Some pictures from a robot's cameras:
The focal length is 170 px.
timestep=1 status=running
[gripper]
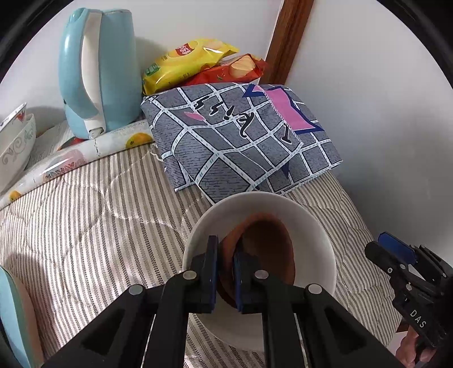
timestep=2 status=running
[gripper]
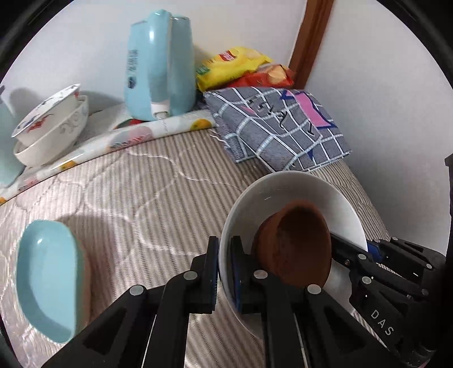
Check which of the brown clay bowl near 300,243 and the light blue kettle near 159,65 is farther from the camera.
light blue kettle

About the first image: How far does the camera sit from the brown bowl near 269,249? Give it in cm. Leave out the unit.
14.0

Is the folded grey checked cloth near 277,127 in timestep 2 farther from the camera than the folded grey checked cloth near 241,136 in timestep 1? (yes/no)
yes

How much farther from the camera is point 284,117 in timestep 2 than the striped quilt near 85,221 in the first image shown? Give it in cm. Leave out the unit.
13.1

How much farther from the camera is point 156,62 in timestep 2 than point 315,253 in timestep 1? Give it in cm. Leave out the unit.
2.4

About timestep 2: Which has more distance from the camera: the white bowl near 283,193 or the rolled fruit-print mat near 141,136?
rolled fruit-print mat

